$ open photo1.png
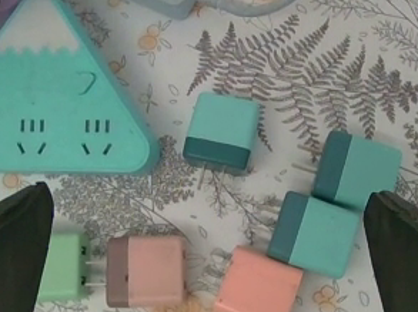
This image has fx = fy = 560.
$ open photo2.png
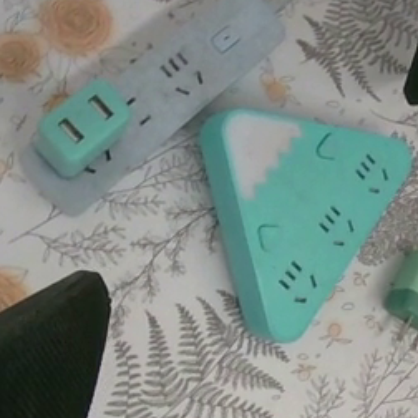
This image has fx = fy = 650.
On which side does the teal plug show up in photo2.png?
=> Left.
